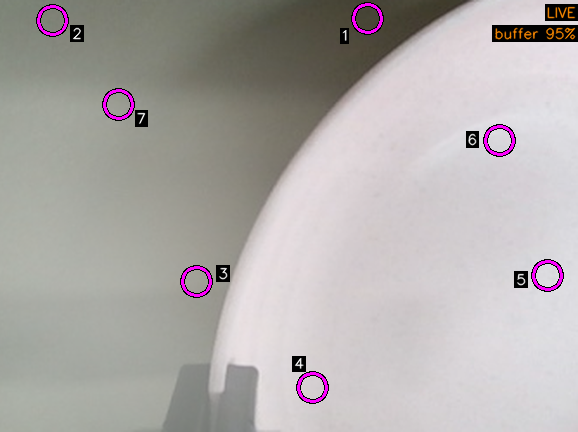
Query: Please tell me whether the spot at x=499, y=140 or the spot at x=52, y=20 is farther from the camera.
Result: the spot at x=499, y=140
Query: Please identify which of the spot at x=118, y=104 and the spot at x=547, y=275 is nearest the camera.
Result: the spot at x=118, y=104
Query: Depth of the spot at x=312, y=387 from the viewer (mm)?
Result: 195 millimeters
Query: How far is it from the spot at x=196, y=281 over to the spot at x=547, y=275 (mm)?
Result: 107 millimeters
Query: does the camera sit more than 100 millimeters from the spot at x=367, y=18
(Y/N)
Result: Y
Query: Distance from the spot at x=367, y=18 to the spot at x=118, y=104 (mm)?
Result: 71 millimeters
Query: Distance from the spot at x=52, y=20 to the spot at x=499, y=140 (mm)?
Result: 122 millimeters
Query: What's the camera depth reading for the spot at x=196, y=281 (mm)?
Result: 193 millimeters
